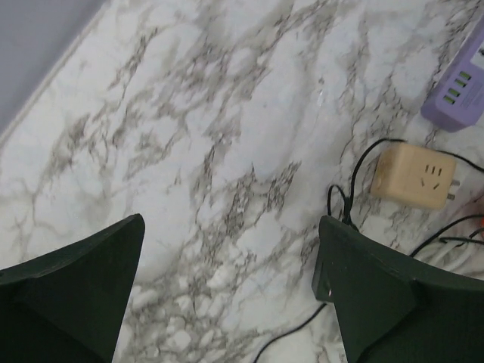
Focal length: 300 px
Prompt: If a level laser beam moves upward across the image from its bottom, which of the tan cube plug or the purple power strip does it cross first?
A) the tan cube plug
B) the purple power strip
Response: A

Prompt: After flipping this image so left swaps with right, is the purple power strip on the right or left?
A) left
B) right
Response: A

Prompt: If a wipe transition reveals the image starting from the left edge, is the gripper revealed after or before the tan cube plug?
A) after
B) before
Response: B

Prompt: If the left and right halves of the photo were swapped, would the purple power strip end up in the right half?
A) no
B) yes
Response: A

